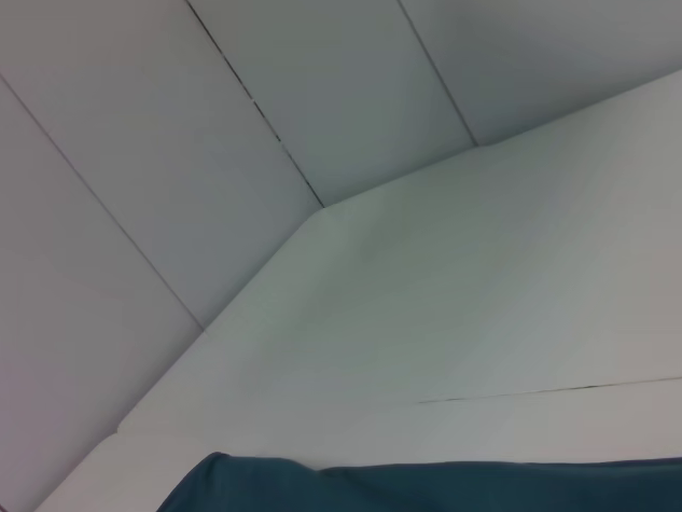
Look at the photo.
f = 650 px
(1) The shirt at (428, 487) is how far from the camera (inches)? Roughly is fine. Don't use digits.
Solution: eighteen inches
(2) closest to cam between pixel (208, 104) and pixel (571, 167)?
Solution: pixel (571, 167)
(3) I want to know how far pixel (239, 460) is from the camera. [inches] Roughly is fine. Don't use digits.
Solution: twenty-five inches
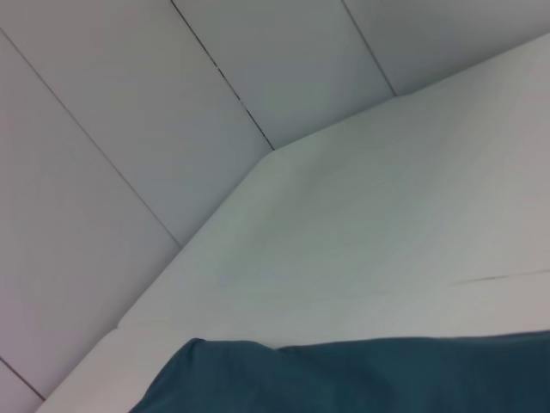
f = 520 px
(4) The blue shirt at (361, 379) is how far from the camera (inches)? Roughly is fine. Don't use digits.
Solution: eighteen inches
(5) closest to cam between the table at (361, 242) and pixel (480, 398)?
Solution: pixel (480, 398)
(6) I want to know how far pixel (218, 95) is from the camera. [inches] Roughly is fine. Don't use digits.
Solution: fifty inches
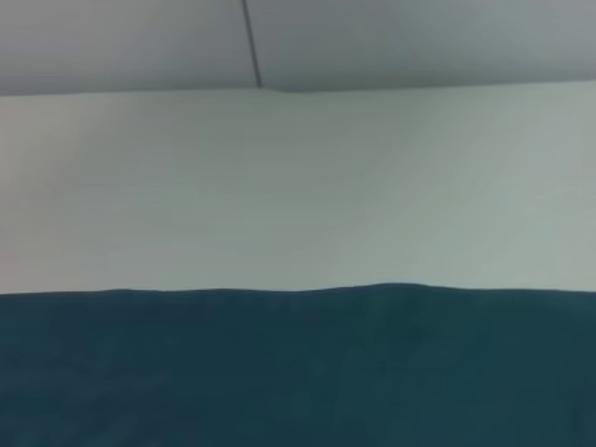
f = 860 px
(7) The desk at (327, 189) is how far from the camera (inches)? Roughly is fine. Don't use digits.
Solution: twenty-six inches
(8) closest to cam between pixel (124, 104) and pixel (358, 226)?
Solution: pixel (358, 226)
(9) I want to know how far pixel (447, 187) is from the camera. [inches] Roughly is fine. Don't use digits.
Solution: twenty-five inches
